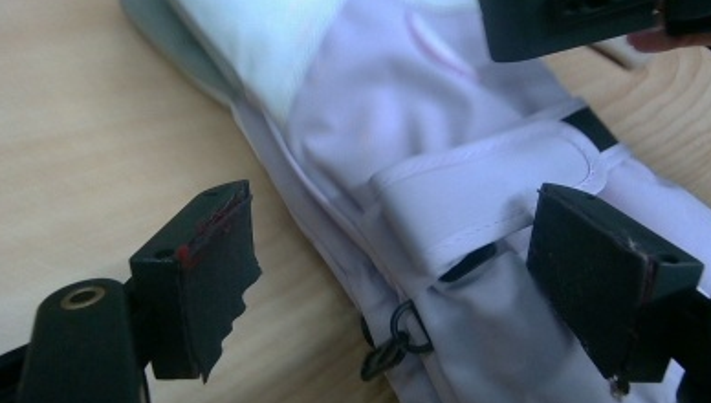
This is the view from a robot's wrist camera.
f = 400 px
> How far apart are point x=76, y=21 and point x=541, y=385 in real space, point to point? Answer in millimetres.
The distance separating point x=76, y=21 and point x=541, y=385 is roughly 230 mm.
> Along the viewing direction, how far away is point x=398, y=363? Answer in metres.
Point x=398, y=363 appears at a camera distance of 0.121 m.
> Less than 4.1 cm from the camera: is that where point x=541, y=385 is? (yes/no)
no
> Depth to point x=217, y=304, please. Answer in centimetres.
Relative to the camera, point x=217, y=304 sits at a depth of 8.0 cm.
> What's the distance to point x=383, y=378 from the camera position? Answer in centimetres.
Looking through the camera, point x=383, y=378 is about 13.1 cm away.
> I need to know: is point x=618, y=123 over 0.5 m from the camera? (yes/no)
no
